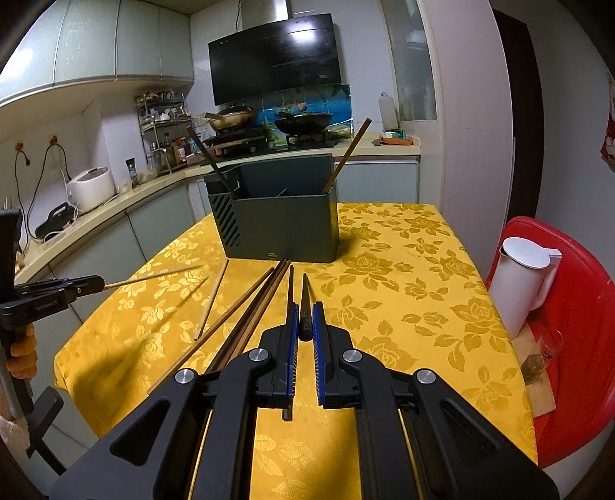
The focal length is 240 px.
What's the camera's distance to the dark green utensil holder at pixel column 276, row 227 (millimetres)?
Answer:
375 mm
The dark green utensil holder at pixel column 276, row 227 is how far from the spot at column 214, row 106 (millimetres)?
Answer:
1606 mm
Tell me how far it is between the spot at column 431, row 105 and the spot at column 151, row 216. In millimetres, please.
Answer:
1281 mm
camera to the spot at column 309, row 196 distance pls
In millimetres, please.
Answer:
331 mm
